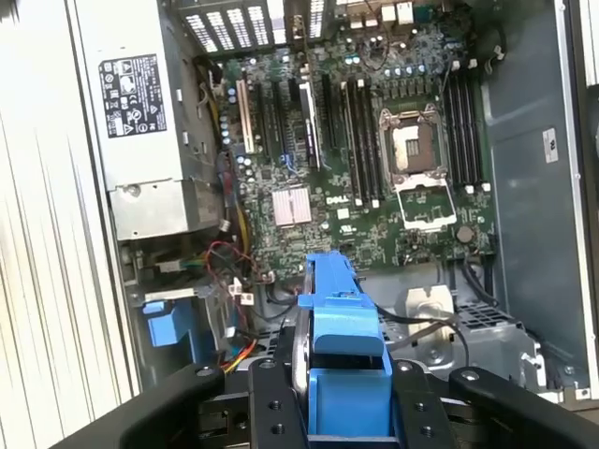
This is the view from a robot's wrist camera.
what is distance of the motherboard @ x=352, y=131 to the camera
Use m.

about 0.453 meters

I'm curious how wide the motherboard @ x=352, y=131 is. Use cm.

about 30.9 centimeters

